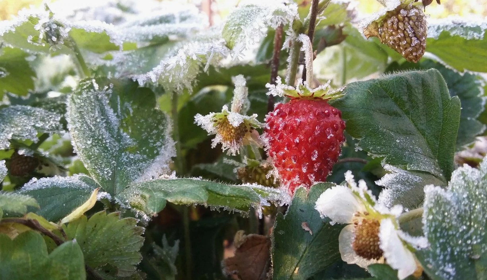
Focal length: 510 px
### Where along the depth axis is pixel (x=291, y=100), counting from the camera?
9.0 cm

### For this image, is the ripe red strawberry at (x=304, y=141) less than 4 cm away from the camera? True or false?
False

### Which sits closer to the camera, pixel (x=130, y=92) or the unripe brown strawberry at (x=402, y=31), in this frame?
The unripe brown strawberry at (x=402, y=31)

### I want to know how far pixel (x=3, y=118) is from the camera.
10.7 cm

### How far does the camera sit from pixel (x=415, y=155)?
8.9 cm

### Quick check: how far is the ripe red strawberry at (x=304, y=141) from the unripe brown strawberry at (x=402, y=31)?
2.5 cm

